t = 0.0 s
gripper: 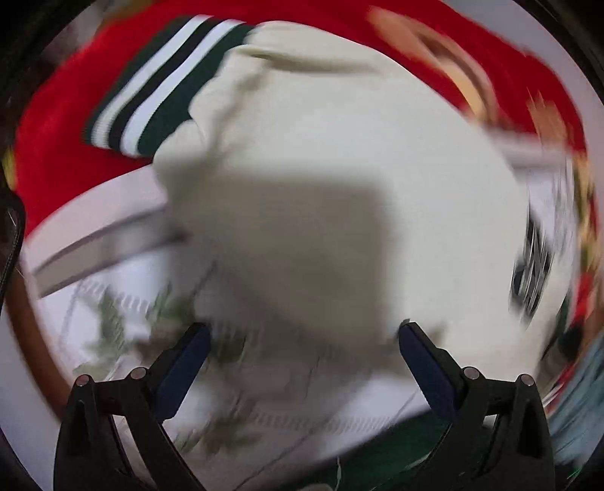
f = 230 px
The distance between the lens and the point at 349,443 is 11.3 centimeters.
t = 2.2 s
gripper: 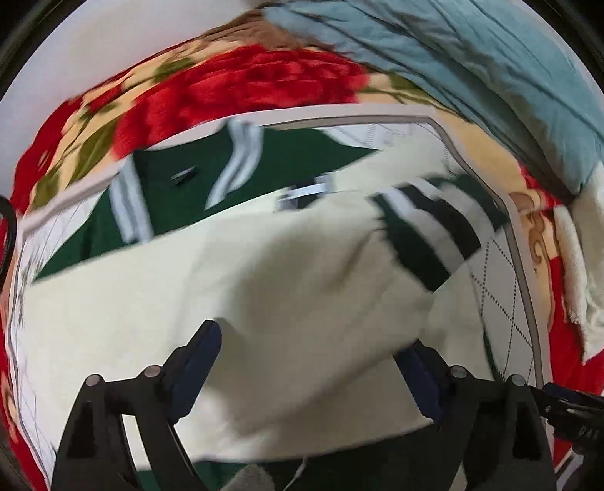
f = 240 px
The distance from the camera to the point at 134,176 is 20.1 centimeters.
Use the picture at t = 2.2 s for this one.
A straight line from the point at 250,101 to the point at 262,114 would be 6.6 centimeters long.
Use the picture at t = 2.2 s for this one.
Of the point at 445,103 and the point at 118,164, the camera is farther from the point at 445,103.
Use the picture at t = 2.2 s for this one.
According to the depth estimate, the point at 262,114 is 27.8 centimeters from the camera.
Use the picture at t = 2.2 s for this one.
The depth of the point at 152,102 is 31.1 centimeters.
